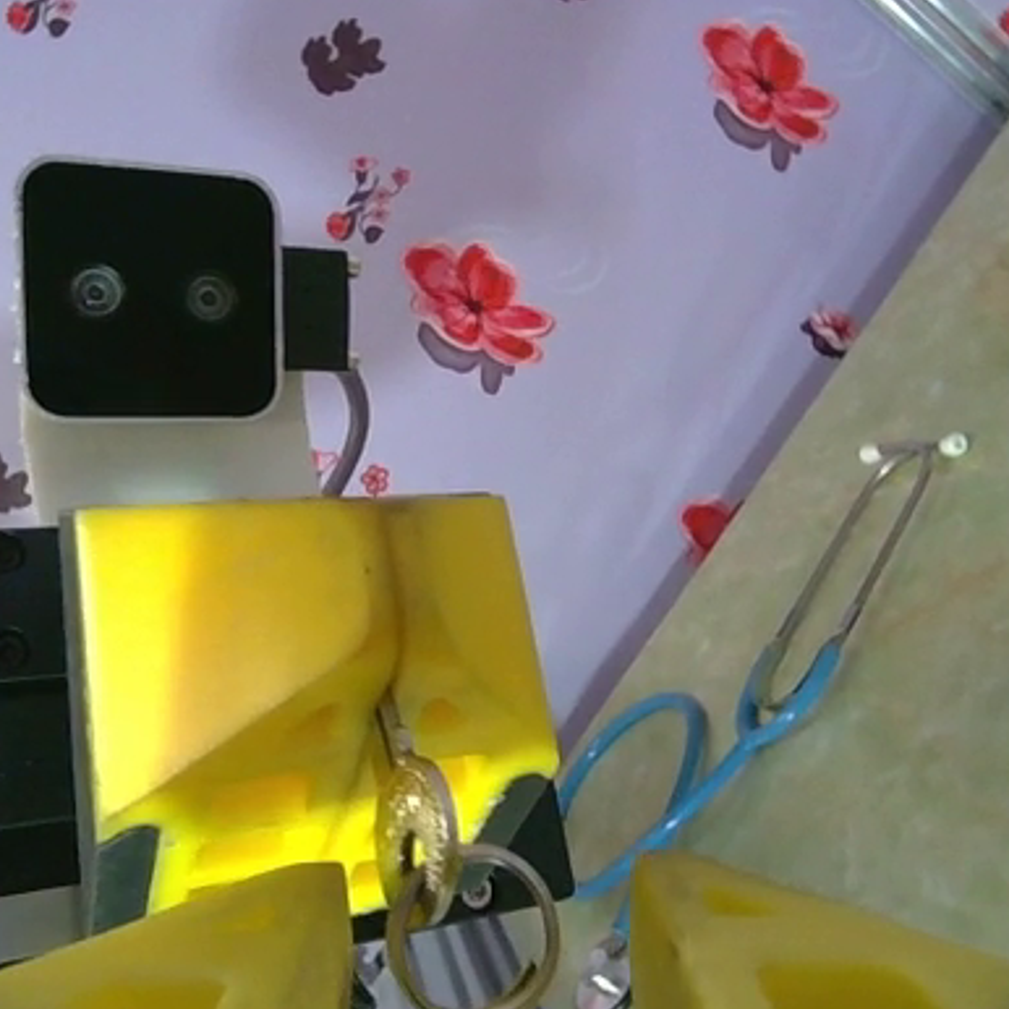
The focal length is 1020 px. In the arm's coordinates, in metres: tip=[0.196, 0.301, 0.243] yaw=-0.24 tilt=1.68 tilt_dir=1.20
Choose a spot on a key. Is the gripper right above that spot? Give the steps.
Key: at (406, 814)
Spot straight below the gripper: (489, 904)
Offset right in the image ≈ -0.002 m
Offset up in the image ≈ 0.010 m
Image right, in the arm's axes = (cos(yaw), sin(yaw)) = (cos(-0.24), sin(-0.24)) = (0.971, -0.238)
Image up, in the arm's axes = (-sin(yaw), cos(yaw)) = (0.238, 0.971)
Move = offset right * image right + offset up * image up = -0.002 * (0.971, -0.238) + 0.010 * (0.238, 0.971) = (0.000, 0.010) m
Target = tip + move = (0.196, 0.301) + (0.000, 0.010) = (0.196, 0.311) m
Length of the move = sqrt(0.000^2 + 0.010^2) = 0.010 m
Lined up (within 0.02 m)? 0.010 < 0.02, so yes
